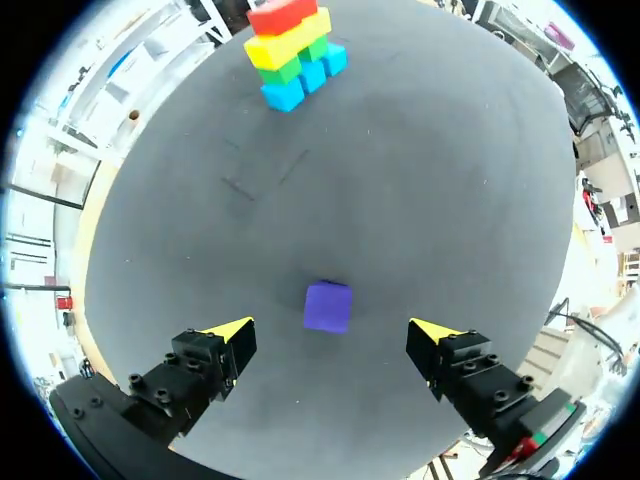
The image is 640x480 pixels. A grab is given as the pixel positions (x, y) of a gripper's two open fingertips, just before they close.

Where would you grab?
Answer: [[296, 300], [363, 306]]

